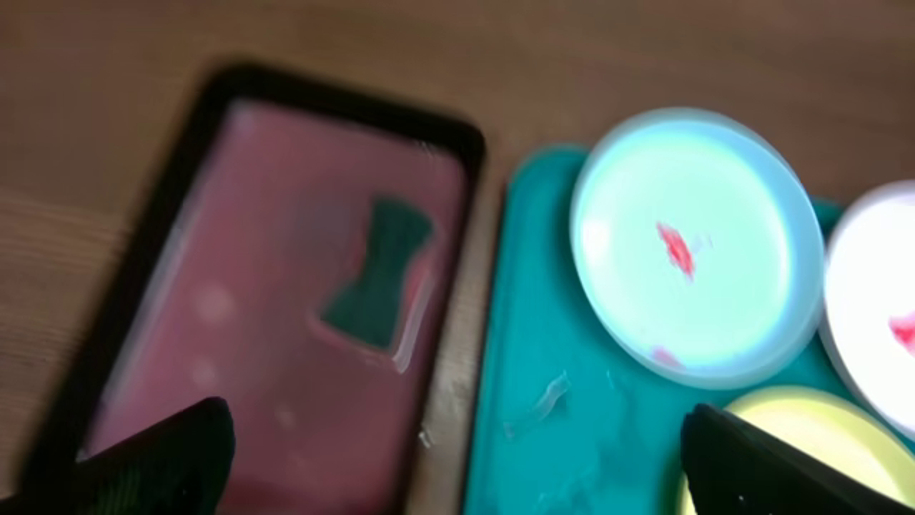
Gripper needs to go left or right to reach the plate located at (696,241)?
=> right
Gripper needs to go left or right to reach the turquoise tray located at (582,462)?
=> right
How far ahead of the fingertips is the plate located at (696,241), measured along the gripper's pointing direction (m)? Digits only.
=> 0.233
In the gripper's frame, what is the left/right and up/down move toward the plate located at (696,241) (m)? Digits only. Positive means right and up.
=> [0.171, -0.062]
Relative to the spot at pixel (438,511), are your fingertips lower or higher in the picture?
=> higher
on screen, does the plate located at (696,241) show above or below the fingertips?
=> above
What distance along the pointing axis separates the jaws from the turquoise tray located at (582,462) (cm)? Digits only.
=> 13.4
